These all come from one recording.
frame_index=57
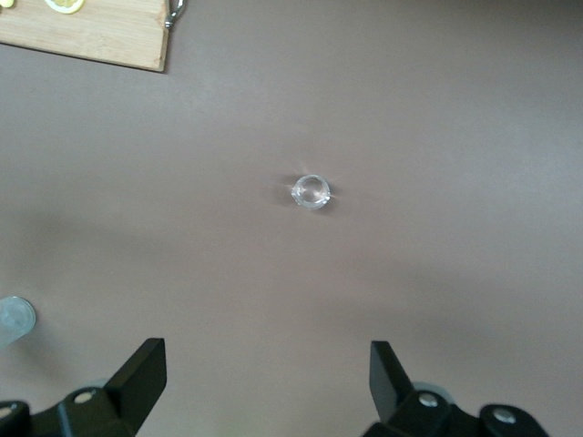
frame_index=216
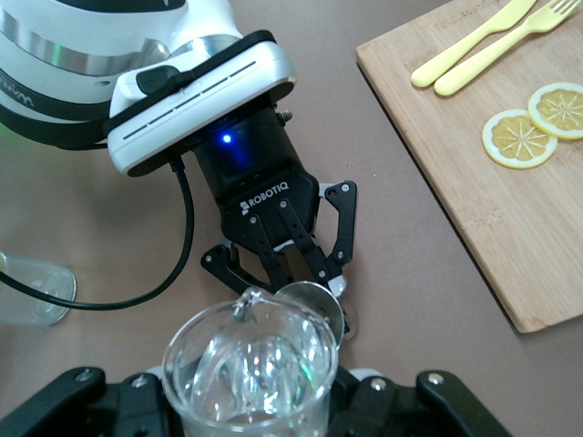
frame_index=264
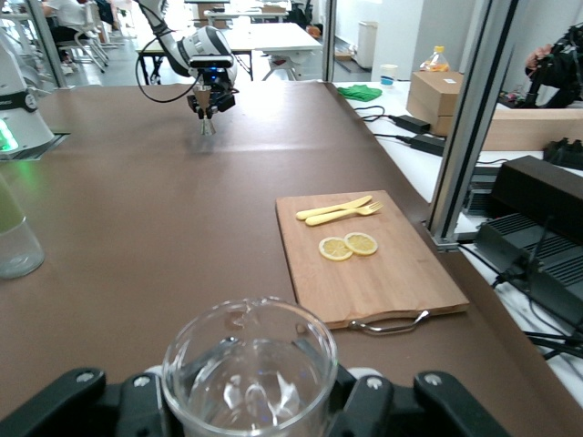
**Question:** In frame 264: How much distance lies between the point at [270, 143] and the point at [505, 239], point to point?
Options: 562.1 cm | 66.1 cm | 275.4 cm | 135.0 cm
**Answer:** 66.1 cm

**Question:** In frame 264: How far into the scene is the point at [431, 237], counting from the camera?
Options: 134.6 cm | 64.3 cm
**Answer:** 64.3 cm

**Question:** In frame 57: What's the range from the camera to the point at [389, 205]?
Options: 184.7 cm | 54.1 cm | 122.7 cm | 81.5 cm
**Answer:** 54.1 cm

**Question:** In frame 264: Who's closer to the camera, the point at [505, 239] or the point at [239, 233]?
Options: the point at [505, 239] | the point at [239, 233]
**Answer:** the point at [505, 239]

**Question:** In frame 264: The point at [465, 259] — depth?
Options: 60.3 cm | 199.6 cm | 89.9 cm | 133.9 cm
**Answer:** 60.3 cm

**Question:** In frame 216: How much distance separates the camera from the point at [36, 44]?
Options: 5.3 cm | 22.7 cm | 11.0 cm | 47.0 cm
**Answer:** 22.7 cm

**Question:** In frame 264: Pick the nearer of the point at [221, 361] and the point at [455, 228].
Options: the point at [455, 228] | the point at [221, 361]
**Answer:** the point at [221, 361]

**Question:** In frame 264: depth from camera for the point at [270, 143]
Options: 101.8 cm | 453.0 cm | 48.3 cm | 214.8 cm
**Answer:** 101.8 cm

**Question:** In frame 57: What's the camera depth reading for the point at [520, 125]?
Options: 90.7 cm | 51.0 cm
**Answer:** 51.0 cm

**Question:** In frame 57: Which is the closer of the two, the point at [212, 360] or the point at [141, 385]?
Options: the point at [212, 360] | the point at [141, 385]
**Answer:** the point at [141, 385]

